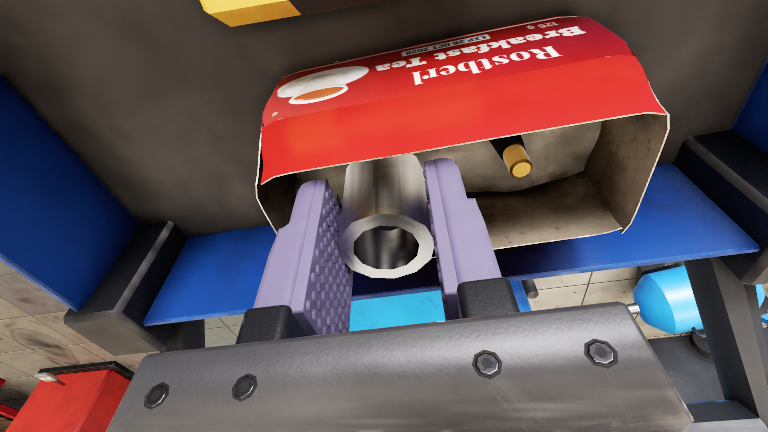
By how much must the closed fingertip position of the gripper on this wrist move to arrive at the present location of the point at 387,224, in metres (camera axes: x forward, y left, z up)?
(-0.021, -0.001, -0.005)

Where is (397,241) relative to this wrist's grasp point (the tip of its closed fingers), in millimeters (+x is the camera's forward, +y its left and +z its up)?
(2, -5, -12)

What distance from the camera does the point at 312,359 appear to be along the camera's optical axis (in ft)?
0.215

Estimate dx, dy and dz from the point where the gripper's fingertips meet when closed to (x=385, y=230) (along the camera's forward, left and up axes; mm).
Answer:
(8, 0, -8)

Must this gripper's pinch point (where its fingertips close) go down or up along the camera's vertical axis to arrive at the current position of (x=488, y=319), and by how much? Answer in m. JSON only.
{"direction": "down", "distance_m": 0.021}

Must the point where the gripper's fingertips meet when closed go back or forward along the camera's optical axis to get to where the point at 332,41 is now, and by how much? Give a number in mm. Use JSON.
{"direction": "forward", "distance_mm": 30}

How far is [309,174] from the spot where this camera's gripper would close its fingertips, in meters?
0.047

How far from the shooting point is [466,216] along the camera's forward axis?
9.3 centimetres

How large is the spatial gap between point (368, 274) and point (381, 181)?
0.034 meters

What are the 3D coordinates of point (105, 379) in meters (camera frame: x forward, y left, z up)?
(2.062, 1.620, -0.951)

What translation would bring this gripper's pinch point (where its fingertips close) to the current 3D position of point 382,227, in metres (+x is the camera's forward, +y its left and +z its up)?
(0.007, 0.001, -0.007)

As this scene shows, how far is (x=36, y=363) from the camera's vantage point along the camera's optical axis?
2.128 meters

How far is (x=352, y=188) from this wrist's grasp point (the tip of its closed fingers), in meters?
0.016

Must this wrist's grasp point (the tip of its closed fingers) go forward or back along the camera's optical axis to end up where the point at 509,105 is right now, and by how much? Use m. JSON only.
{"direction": "back", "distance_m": 0.019}

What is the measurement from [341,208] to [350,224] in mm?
27

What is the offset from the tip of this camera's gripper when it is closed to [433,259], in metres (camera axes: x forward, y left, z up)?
(0.061, -0.026, -0.026)

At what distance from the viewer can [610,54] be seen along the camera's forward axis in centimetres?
11.9

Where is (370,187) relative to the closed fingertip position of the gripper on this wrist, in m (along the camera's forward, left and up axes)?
(-0.014, 0.005, 0.007)

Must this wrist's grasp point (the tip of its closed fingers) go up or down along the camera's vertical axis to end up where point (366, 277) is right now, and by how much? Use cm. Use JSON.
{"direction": "down", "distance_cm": 3.6}

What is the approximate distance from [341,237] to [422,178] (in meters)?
0.041
